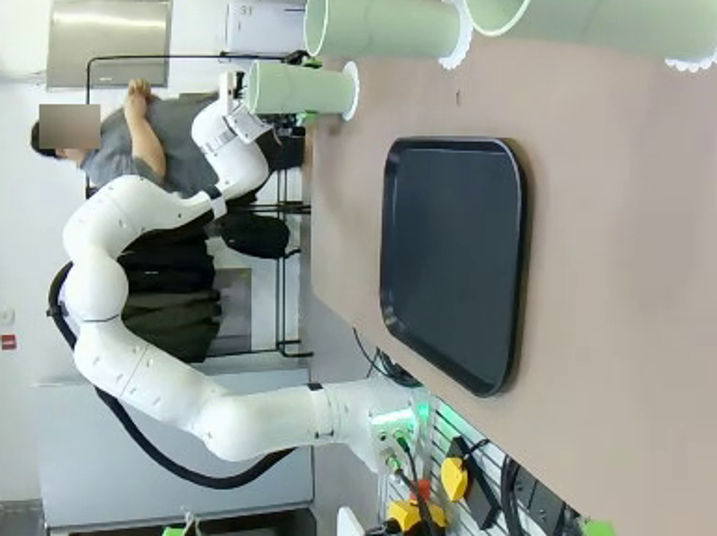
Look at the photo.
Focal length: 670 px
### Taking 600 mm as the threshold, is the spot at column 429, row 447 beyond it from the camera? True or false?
True.

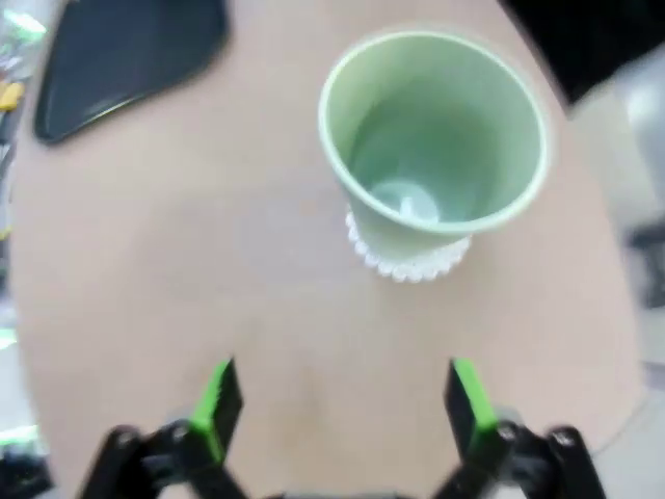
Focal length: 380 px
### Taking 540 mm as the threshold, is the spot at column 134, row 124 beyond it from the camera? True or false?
False.

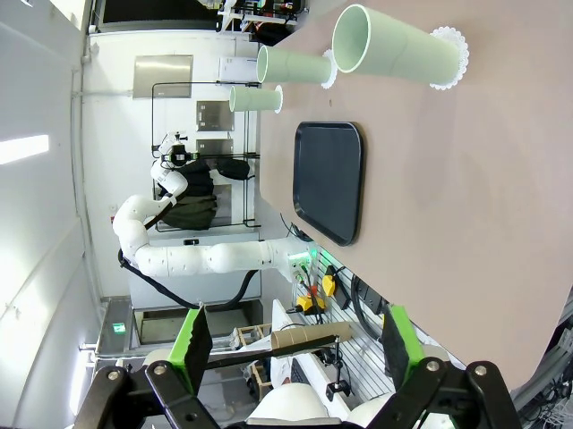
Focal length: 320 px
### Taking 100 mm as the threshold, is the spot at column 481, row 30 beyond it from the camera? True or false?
True.

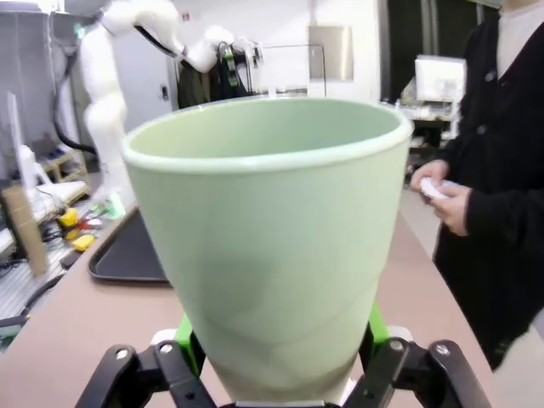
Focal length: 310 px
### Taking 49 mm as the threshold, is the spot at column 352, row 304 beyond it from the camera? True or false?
True.

